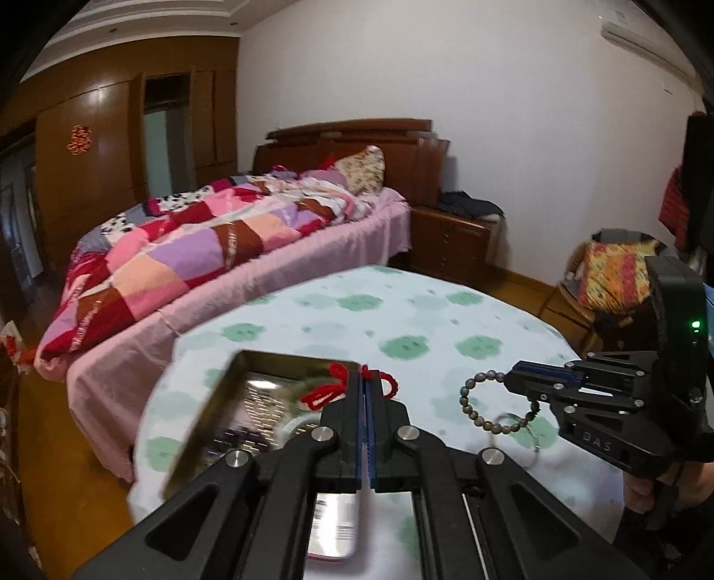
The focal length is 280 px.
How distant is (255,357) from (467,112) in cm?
200.6

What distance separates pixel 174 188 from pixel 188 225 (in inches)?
117.91

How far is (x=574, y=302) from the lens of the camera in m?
0.840

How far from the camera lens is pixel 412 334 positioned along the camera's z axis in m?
0.390

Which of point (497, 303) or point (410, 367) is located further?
point (497, 303)

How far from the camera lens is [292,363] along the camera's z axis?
11.67 inches

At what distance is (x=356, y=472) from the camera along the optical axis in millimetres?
68

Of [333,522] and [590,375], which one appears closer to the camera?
[590,375]

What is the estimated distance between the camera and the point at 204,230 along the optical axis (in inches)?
34.58

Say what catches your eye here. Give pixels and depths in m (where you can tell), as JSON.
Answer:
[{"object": "patterned cushion", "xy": [616, 277]}, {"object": "bracelet", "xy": [469, 406]}, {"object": "tin", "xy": [215, 399], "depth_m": 0.241}, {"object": "thin silver bangle", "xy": [534, 439]}, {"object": "red knotted cord", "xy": [328, 393]}]

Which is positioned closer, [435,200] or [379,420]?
[379,420]

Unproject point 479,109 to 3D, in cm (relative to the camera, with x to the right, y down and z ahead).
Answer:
(81.6, -135.3, 138.2)

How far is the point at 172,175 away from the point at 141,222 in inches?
92.92

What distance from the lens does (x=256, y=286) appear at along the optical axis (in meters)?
0.918

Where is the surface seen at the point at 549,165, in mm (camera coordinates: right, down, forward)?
(1246, -933, 1306)

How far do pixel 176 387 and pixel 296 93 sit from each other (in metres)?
2.925

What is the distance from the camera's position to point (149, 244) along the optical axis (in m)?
0.802

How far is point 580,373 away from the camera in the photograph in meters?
0.151
